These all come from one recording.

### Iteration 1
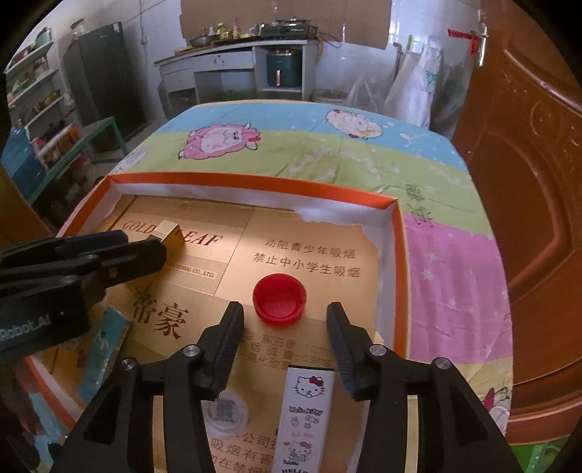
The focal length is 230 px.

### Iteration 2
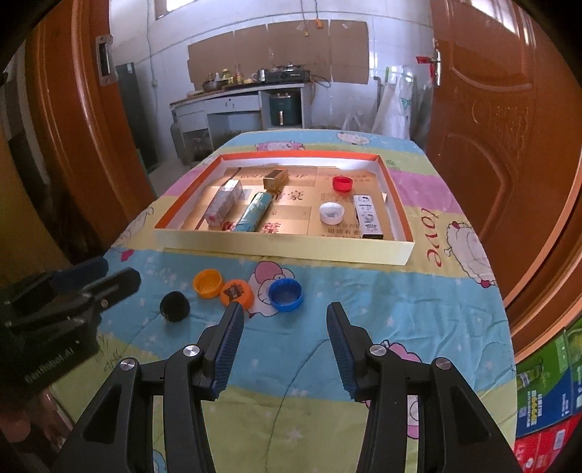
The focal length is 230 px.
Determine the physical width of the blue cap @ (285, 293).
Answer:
Roughly 3.0 centimetres.

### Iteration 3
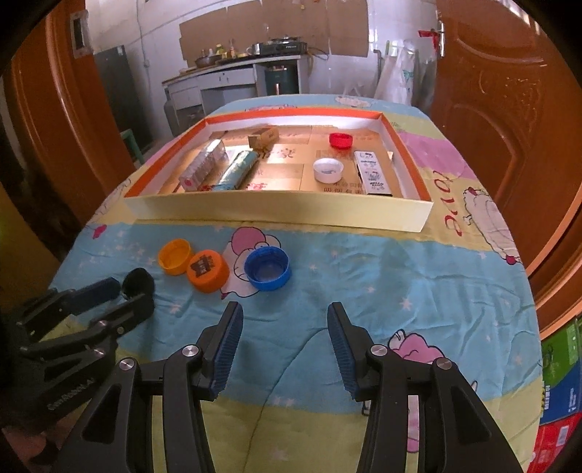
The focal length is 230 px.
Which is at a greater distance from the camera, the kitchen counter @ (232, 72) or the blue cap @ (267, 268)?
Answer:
The kitchen counter.
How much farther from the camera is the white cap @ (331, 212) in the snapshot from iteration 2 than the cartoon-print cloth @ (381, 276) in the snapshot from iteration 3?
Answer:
12.0 centimetres.
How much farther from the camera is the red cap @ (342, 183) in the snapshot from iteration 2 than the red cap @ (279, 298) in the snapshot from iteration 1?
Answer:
17.0 centimetres.
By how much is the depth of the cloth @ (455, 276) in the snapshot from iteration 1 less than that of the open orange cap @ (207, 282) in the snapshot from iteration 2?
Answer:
6.7 centimetres.
